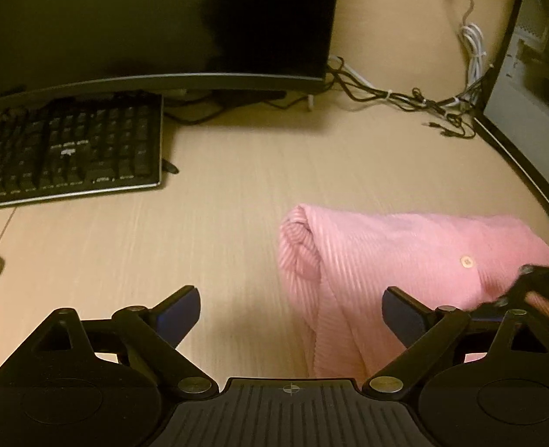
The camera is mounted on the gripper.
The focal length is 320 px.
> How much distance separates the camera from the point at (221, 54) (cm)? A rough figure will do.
29
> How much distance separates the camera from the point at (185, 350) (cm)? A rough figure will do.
23
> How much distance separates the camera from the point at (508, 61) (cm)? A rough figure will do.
42
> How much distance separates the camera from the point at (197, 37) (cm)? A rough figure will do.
28
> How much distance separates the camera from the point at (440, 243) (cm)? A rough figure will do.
25
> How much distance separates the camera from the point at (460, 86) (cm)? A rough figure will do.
54
